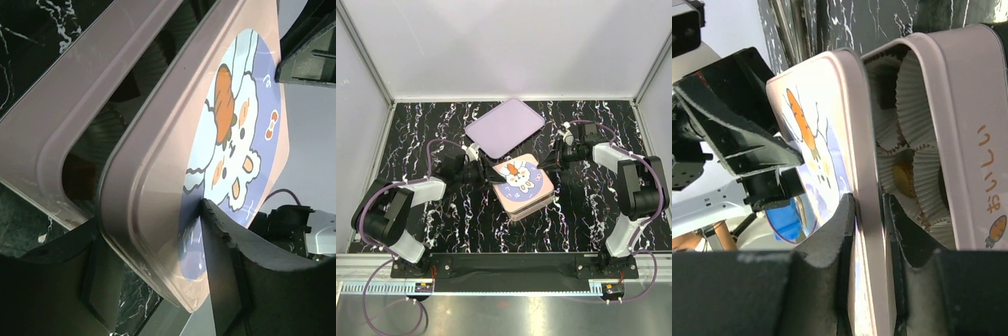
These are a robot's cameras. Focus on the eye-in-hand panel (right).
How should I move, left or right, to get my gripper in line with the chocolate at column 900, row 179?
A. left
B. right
B
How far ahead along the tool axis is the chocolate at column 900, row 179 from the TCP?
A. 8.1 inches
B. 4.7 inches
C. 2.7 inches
C
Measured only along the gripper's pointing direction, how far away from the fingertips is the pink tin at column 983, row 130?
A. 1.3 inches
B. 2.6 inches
A
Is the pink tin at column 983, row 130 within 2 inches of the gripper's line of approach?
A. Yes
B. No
B
